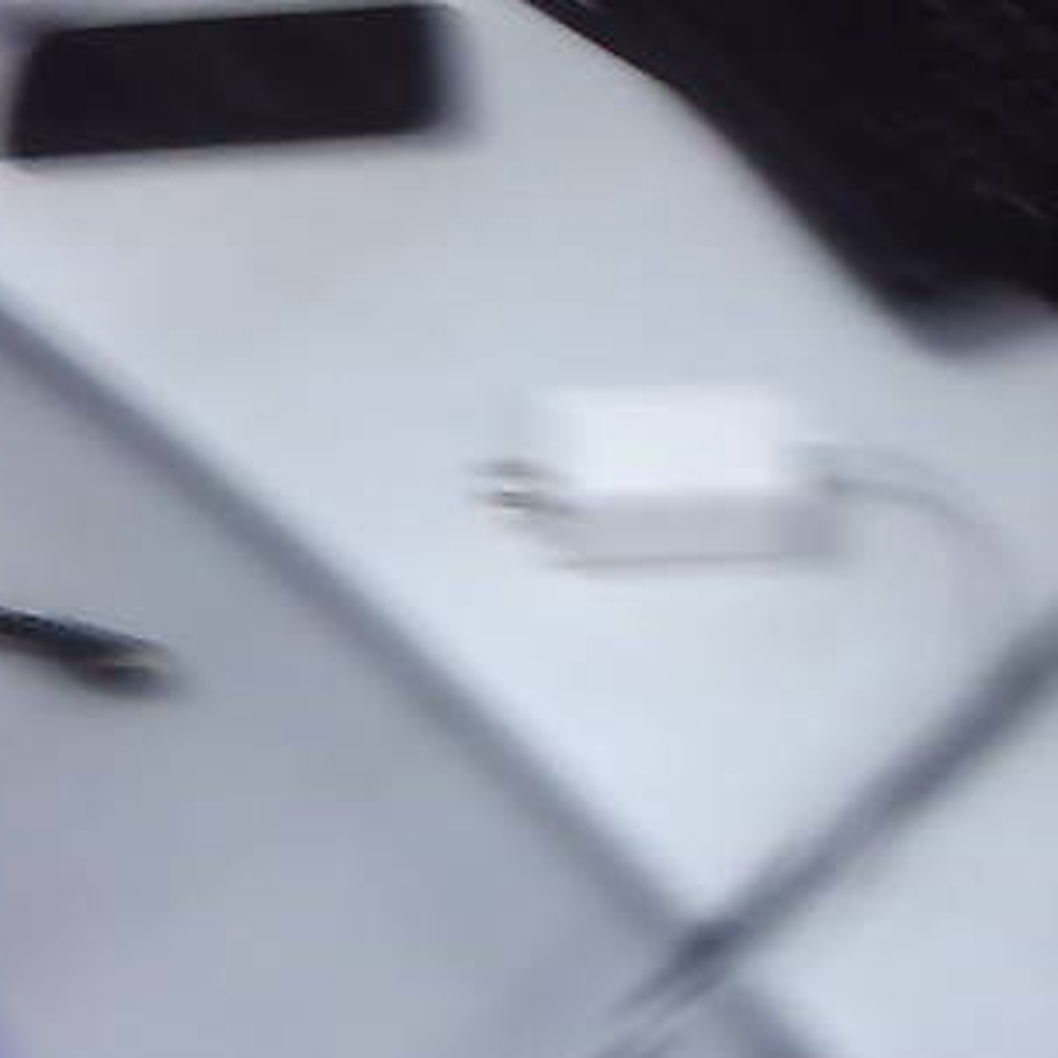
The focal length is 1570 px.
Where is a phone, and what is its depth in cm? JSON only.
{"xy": [213, 81], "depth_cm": 57.2}
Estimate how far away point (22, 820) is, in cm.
43.4
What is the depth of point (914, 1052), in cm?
34.7
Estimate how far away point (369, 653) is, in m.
0.472
